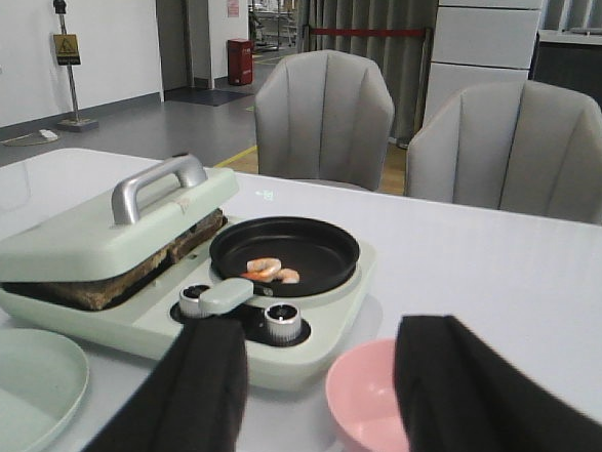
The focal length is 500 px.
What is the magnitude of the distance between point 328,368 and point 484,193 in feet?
3.297

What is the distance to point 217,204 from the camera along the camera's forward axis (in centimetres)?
57.8

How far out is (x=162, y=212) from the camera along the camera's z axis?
49.4 cm

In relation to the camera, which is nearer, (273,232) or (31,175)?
(273,232)

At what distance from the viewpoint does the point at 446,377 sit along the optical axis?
87 millimetres

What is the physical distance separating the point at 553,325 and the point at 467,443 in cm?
56.4

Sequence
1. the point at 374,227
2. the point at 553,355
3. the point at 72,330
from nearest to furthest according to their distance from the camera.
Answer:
the point at 72,330 → the point at 553,355 → the point at 374,227

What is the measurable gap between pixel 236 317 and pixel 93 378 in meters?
0.142

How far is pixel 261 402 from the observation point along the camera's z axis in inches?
17.53

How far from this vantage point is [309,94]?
5.879 ft

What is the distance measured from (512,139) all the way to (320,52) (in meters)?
0.824

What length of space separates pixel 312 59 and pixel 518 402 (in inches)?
71.64

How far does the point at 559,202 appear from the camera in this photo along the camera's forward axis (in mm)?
1185

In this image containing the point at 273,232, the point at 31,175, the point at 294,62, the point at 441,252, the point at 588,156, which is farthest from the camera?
the point at 294,62

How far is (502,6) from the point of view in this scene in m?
2.801

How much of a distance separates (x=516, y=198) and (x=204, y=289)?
102.8 cm

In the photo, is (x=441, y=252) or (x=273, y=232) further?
(x=441, y=252)

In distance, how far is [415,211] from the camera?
858 millimetres

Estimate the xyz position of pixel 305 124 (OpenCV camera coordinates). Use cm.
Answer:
(1.5, -36.6, 181.3)

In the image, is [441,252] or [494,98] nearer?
[441,252]

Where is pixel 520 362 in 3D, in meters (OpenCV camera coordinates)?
(0.219, 0.136, 0.506)

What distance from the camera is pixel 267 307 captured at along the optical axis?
442 mm

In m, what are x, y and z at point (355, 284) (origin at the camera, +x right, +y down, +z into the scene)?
(0.055, 0.060, 0.514)
